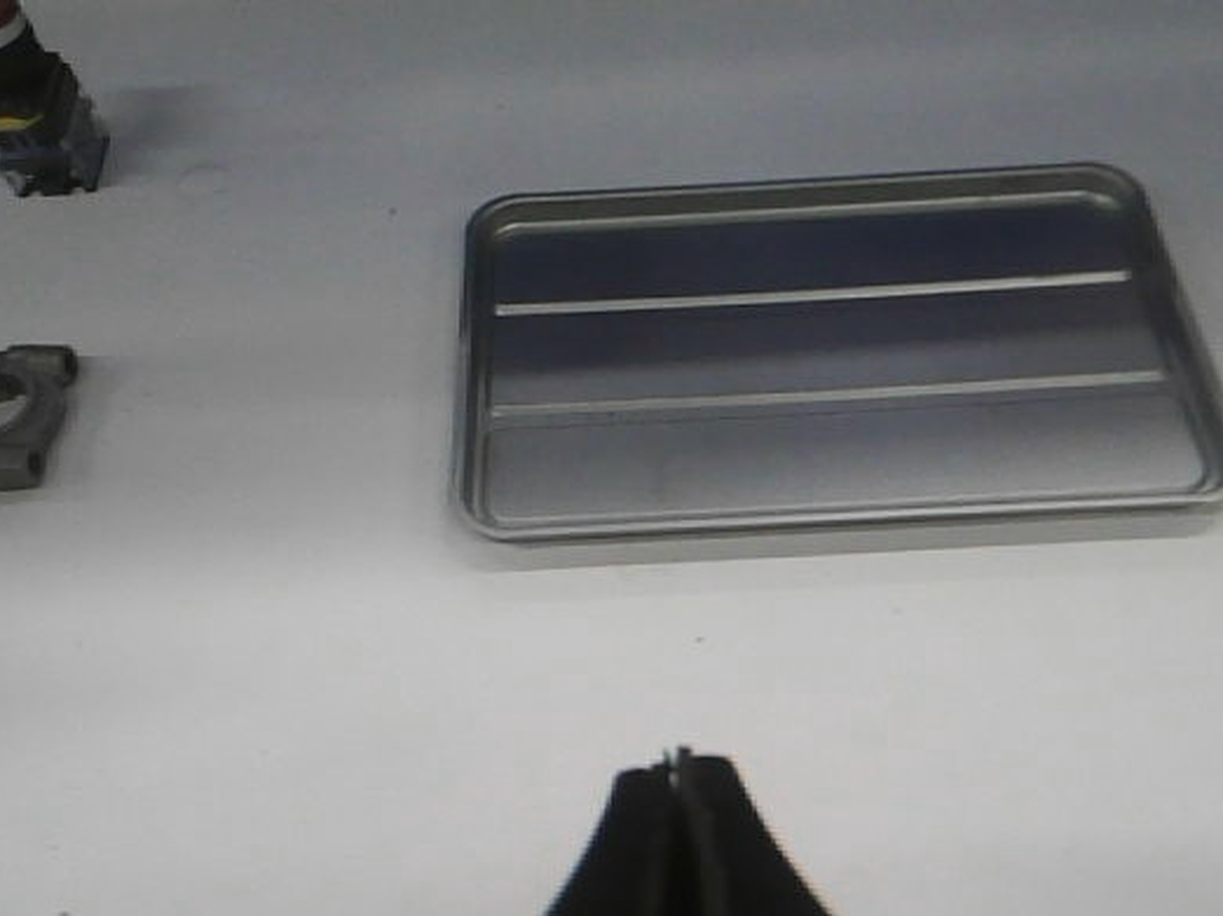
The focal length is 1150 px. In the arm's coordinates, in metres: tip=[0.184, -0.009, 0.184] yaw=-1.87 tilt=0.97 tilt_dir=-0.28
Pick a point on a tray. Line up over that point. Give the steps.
Tray: pixel (952, 345)
Spot straight below the gripper: below the picture
Gap right in the picture ≈ 0.086 m
Gap up in the picture ≈ 0.224 m
Picture right, in the arm's axes = (cos(yaw), sin(yaw)) = (cos(-1.87), sin(-1.87)) = (-0.295, -0.956)
Picture up, in the arm's axes = (-sin(yaw), cos(yaw)) = (0.956, -0.295)
Move = gap right × picture right + gap up × picture up = 0.086 × (-0.295, -0.956) + 0.224 × (0.956, -0.295) = (0.189, -0.148) m
Goal = tip + move = (0.184, -0.009) + (0.189, -0.148) = (0.373, -0.157) m
Distance to move = √(0.189² + (-0.148)²) = 0.240 m
Lined up to begin with (within 0.02 m)? 0.240 ≥ 0.02, so no
